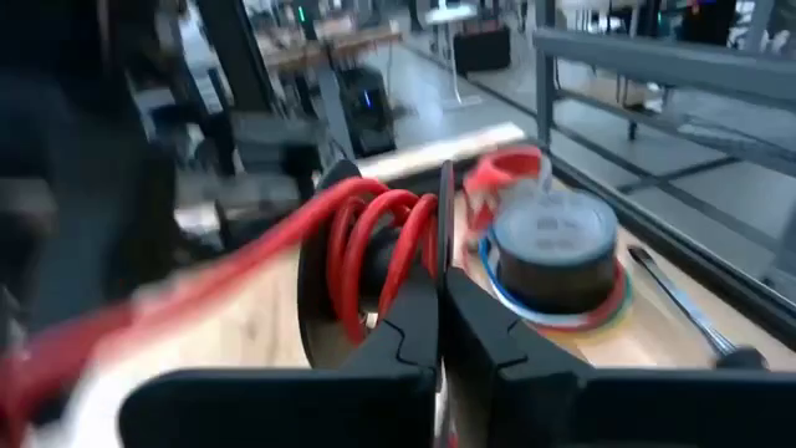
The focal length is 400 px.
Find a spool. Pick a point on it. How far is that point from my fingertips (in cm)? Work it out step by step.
Where the fingertips would meet: at (435, 288), depth ≈ 10.9 cm
Spool: at (554, 229), depth ≈ 37.2 cm
Ahead = object depth - fingertip depth = 37.2 - 10.9 = 26.3 cm
Right of the fingertips ≈ 13.5 cm
Down from the fingertips ≈ -1.0 cm
Distance = √(ahead² + right² + down²) = √(26.3² + 13.5² + (-1.0)²) = 29.6 cm
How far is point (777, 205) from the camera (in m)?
1.59
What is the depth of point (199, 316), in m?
0.47
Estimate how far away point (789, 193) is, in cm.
163.7
